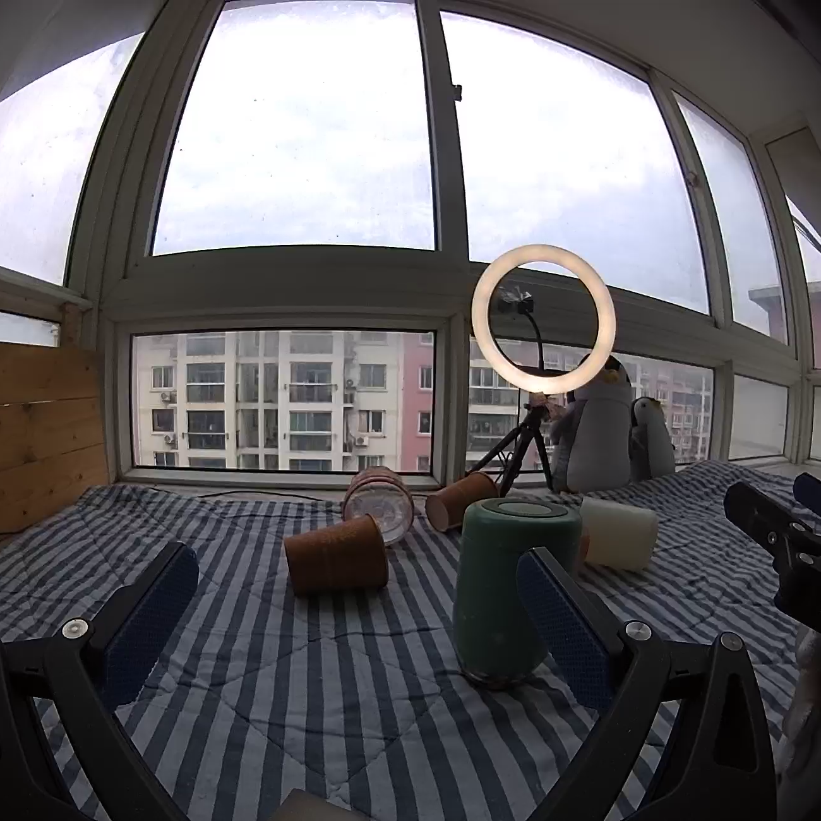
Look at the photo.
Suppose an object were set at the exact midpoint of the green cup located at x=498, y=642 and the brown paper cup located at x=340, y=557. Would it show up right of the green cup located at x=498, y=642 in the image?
no
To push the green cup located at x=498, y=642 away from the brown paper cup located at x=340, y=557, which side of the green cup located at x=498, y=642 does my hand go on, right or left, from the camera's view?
left
